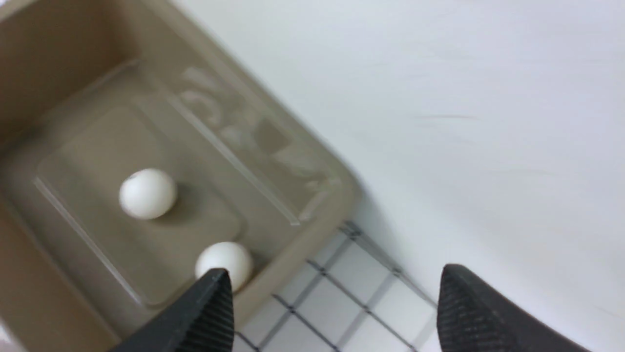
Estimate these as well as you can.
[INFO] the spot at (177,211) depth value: 37 centimetres.
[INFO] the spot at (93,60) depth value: 39 centimetres.
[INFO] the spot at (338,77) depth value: 23 centimetres.
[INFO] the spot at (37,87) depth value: 37 centimetres.
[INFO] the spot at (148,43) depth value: 39 centimetres.
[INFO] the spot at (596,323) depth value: 22 centimetres.
